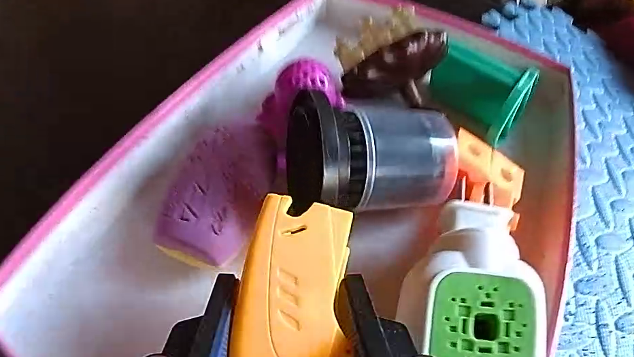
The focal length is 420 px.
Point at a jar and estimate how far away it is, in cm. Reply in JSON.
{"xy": [366, 152], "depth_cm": 15.1}
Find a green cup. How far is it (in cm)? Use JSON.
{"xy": [486, 95], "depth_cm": 20.6}
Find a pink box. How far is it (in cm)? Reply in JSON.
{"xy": [81, 217], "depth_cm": 16.2}
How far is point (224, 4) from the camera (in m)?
0.352
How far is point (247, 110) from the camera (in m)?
0.231
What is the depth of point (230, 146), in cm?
17.4
